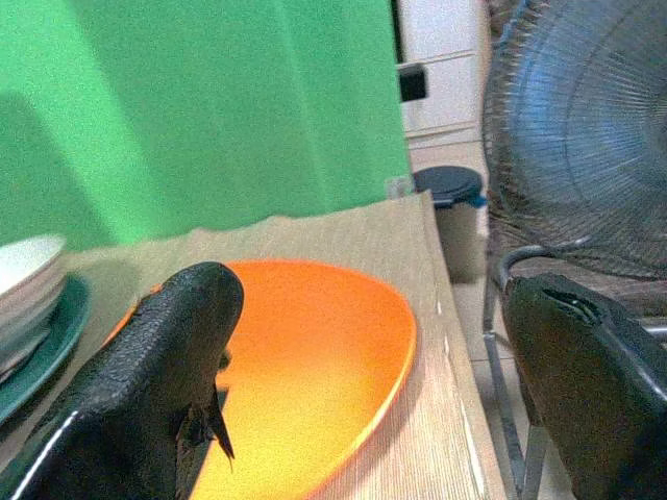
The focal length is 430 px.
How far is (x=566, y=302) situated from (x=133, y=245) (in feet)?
1.497

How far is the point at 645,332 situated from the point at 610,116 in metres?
0.521

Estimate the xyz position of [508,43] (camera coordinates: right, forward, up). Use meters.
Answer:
(0.203, 0.500, 0.246)

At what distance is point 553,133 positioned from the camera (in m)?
0.516

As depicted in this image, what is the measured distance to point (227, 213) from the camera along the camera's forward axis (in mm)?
430

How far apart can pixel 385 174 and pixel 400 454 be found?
0.864 ft

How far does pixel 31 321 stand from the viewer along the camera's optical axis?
0.296 m

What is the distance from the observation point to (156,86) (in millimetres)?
365

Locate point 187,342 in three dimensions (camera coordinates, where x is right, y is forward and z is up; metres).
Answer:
(-0.026, 0.072, -0.016)

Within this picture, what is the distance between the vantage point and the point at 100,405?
0.182ft

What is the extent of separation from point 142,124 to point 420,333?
12.09 inches

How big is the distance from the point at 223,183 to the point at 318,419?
0.857 ft

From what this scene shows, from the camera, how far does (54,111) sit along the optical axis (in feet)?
1.247

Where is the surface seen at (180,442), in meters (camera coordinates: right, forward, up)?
(-0.026, 0.071, -0.032)

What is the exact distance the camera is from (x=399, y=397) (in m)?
0.233

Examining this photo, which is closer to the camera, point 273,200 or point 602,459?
point 602,459

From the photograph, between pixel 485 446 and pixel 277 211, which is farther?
pixel 277 211

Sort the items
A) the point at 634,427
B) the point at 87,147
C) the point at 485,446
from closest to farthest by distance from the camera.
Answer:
the point at 634,427, the point at 485,446, the point at 87,147

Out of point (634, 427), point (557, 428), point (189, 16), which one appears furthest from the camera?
point (189, 16)

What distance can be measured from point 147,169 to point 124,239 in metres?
0.090

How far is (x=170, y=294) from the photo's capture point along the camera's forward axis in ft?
0.252

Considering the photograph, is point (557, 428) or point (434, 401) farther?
point (434, 401)

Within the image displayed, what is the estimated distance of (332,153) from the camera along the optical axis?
39.5 cm
